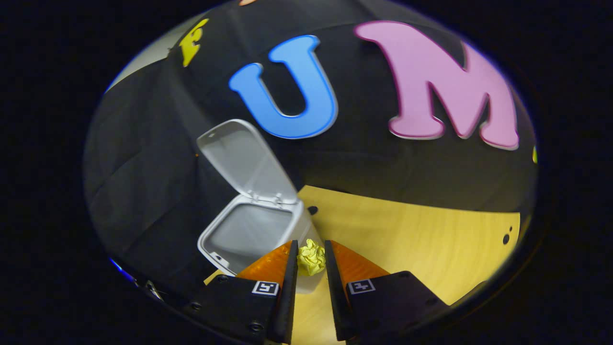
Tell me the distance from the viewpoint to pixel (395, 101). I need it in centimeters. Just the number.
23.4
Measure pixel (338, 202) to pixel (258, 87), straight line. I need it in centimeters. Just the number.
54.0
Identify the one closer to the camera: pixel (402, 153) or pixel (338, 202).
pixel (402, 153)
